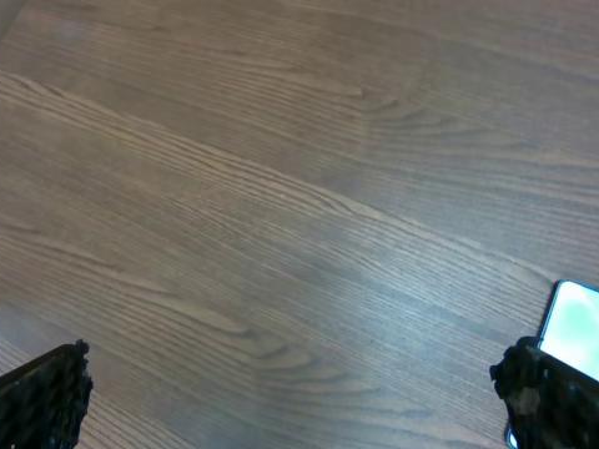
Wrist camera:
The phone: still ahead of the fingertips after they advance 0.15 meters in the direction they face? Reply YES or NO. YES
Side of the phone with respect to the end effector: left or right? right
